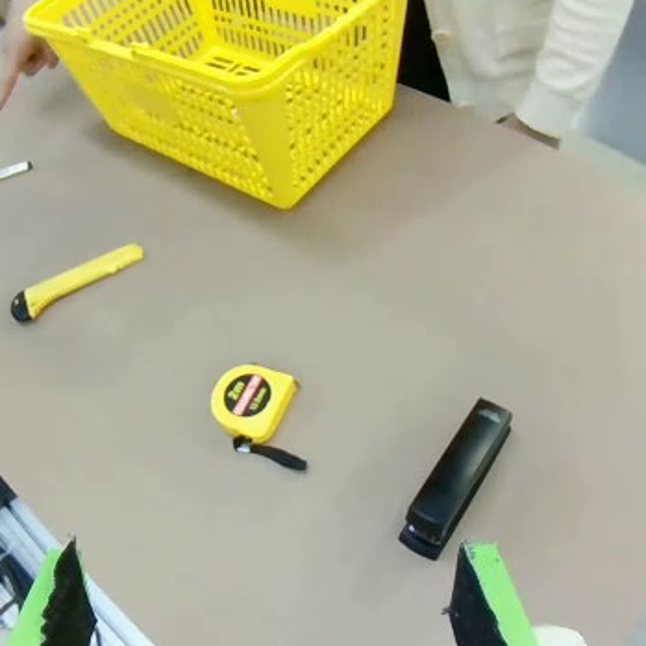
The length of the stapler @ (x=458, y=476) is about 12 cm.
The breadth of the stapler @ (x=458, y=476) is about 3 cm.
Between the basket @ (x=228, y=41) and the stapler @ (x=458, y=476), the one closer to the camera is the stapler.
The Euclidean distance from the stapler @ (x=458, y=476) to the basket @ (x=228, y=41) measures 62 cm.
